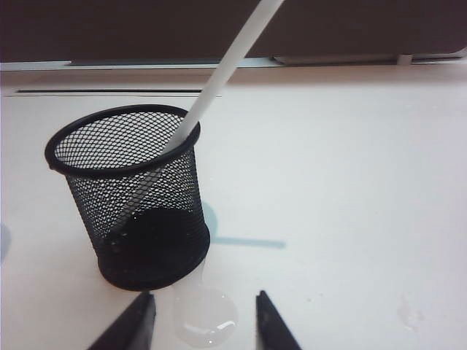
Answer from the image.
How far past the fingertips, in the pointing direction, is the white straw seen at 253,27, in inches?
3.5 in
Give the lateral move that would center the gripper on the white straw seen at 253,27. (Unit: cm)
right 1.4 cm
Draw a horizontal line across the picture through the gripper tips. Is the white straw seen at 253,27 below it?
no
